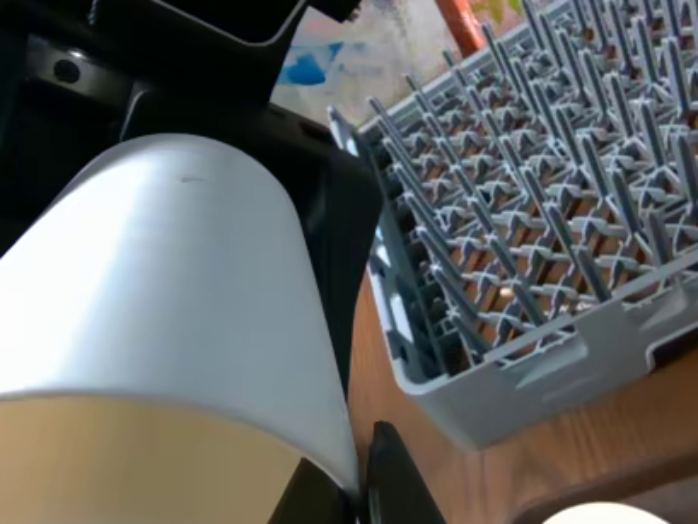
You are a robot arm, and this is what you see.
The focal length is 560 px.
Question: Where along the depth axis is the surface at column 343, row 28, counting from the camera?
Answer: Roughly 77.7 cm

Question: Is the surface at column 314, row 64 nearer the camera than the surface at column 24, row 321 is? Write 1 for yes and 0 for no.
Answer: 0

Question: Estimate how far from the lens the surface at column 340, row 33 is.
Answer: Roughly 78.0 cm

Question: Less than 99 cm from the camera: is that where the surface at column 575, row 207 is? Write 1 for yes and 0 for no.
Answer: 1

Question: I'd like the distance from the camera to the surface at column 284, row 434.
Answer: Roughly 7.0 cm

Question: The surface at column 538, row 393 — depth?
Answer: Roughly 41.6 cm

